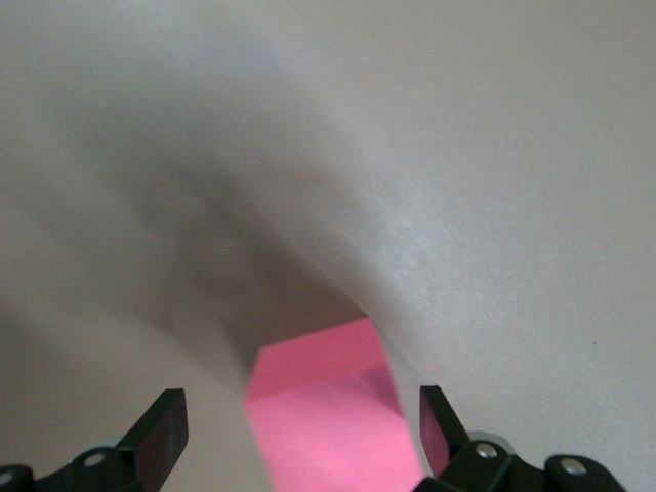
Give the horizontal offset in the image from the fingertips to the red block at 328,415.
1.0 centimeters to the right
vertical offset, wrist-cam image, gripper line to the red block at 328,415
0.3 centimeters down
